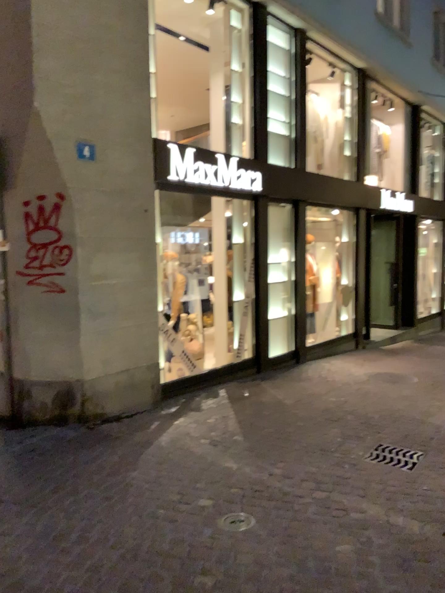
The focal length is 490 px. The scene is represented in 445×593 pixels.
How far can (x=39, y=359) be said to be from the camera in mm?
4617

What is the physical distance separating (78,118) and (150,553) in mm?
3601

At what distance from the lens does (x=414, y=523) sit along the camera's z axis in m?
2.81

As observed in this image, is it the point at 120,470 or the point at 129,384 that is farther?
the point at 129,384

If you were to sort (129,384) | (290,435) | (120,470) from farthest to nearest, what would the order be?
(129,384)
(290,435)
(120,470)

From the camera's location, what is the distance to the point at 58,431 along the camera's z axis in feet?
14.3

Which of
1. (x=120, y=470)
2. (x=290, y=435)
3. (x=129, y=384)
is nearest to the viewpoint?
(x=120, y=470)

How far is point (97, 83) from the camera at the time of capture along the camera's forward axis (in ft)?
15.0

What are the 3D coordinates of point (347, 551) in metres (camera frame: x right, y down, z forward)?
(0.64, 1.33, 2.52)

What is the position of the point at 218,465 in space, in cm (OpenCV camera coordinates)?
(-3, 129, 362)

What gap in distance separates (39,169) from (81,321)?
1.41 meters

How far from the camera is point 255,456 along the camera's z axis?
3.81 metres

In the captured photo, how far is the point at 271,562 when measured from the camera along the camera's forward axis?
2.42m

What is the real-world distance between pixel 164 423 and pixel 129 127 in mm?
2913

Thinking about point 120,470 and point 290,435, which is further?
point 290,435

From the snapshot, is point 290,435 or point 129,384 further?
point 129,384

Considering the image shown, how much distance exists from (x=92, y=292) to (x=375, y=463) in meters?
2.84

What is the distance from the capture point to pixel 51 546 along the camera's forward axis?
2527 millimetres

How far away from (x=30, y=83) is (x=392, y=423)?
4.48 meters

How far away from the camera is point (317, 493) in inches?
125

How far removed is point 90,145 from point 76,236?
85 centimetres

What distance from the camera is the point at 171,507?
297 cm

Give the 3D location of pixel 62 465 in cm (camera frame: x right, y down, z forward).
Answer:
(-115, 127, 357)
